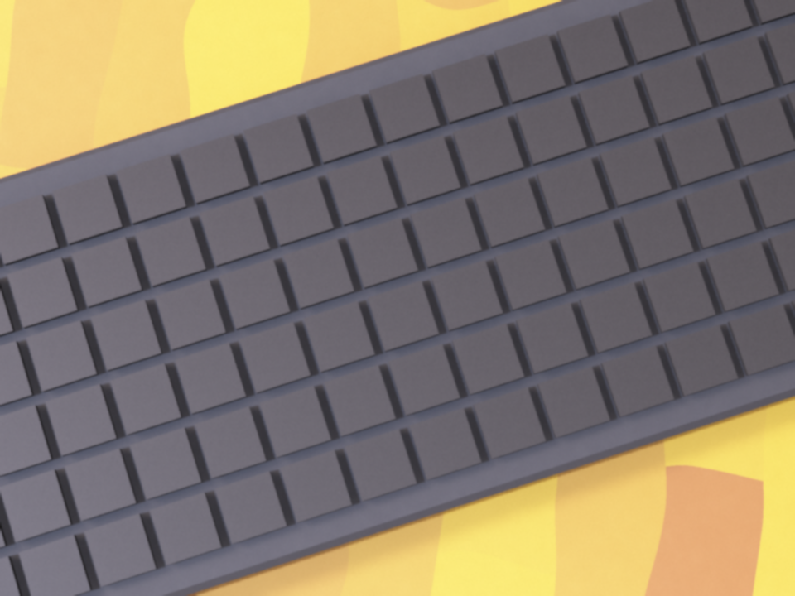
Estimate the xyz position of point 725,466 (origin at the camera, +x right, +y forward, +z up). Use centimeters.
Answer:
(9.5, 52.3, -4.9)

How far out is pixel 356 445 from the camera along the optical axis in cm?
50.7

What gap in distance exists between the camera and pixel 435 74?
1.709ft

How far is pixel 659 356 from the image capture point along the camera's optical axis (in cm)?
51.3

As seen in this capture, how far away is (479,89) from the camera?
1.707 feet

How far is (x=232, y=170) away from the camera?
51.7 centimetres

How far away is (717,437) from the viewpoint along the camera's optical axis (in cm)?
52.4

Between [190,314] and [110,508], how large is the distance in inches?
2.30

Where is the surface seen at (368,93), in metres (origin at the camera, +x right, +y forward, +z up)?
(-0.008, 0.523, 0.059)

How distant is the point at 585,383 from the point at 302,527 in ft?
0.292

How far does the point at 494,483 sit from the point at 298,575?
6.3 centimetres

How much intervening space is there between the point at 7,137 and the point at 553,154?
0.528 feet

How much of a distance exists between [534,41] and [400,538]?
0.148 meters

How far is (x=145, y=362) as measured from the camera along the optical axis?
513mm

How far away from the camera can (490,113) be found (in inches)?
20.57

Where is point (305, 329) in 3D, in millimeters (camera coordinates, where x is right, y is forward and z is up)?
(-26, 514, -9)

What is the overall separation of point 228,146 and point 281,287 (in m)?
0.044

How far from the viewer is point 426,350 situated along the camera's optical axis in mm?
510
